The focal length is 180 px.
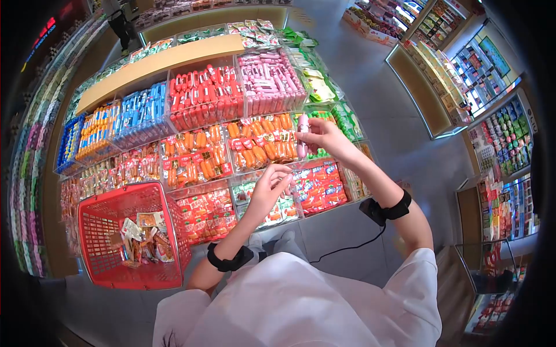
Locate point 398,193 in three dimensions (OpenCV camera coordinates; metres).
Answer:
(0.219, 0.033, 0.257)

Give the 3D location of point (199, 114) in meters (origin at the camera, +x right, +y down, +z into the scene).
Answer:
(-0.255, -0.207, 0.550)

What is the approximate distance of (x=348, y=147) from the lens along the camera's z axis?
0.276 meters

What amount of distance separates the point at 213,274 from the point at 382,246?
90.8 centimetres

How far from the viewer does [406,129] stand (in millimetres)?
1861

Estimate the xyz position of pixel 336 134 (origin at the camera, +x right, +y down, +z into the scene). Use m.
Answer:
(0.109, -0.069, 0.288)

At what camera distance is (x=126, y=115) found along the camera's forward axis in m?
0.503

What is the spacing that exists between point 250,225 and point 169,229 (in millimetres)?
270

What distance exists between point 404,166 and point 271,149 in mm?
2020

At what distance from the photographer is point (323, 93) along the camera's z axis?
2.499 feet

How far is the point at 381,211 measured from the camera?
0.944 feet

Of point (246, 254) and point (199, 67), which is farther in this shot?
point (199, 67)

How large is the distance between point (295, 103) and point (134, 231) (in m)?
0.891

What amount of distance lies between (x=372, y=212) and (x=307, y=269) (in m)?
0.215

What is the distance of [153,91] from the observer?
53.7 cm

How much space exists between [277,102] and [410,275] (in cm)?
63.1

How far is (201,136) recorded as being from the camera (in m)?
0.621

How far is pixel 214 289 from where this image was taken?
318mm

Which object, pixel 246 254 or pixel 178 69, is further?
pixel 178 69

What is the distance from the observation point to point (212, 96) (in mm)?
536

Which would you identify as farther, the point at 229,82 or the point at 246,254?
the point at 229,82
